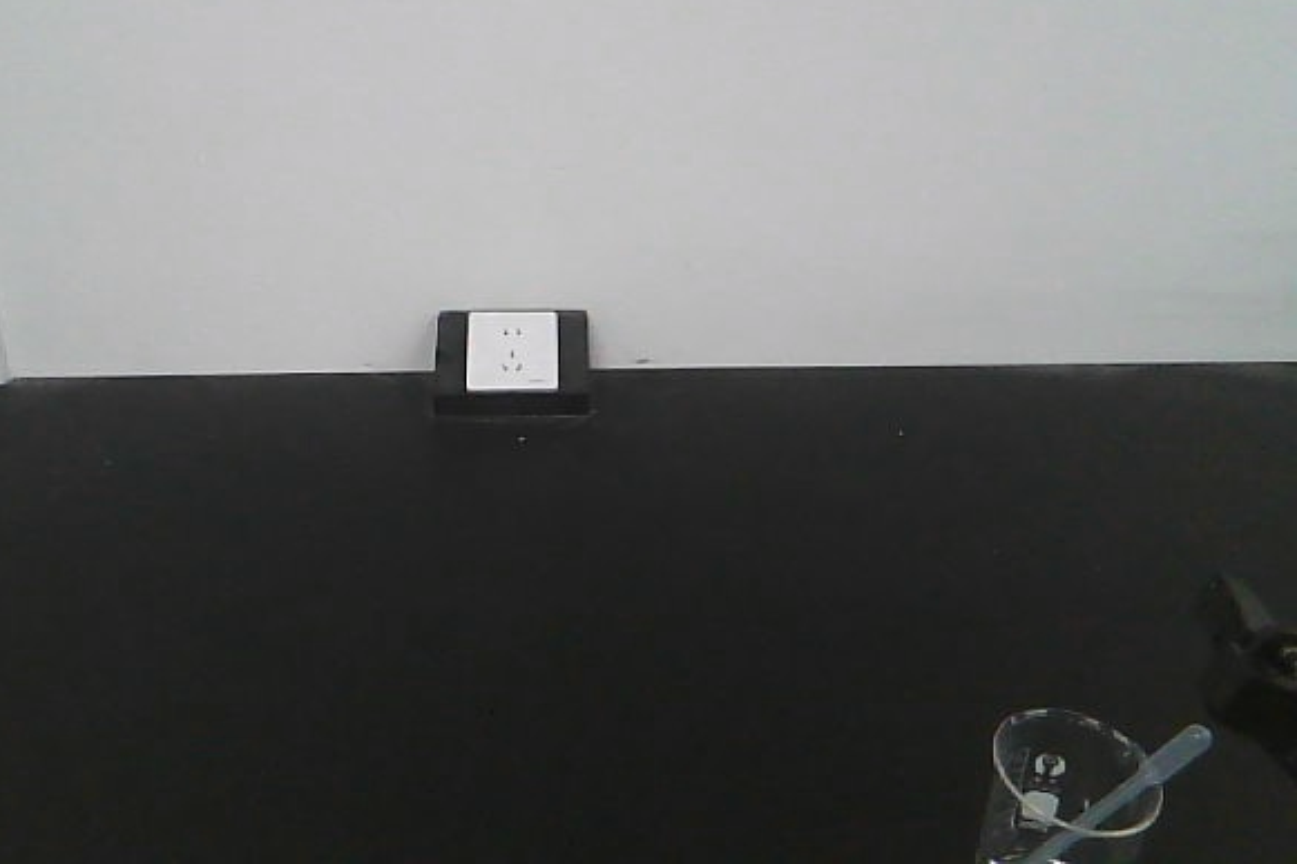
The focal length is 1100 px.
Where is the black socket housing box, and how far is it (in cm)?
(519, 362), 103.6 cm
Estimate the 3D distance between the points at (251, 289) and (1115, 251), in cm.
84.6
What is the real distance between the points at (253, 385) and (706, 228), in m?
0.476
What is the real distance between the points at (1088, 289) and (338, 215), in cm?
74.4
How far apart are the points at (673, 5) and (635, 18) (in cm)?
3.6
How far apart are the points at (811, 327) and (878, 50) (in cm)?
27.4
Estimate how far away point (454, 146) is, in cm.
101.1
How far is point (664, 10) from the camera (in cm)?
97.1
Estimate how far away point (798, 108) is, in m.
1.010
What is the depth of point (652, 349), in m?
1.106
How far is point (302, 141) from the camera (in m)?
1.000
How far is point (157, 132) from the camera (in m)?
1.005
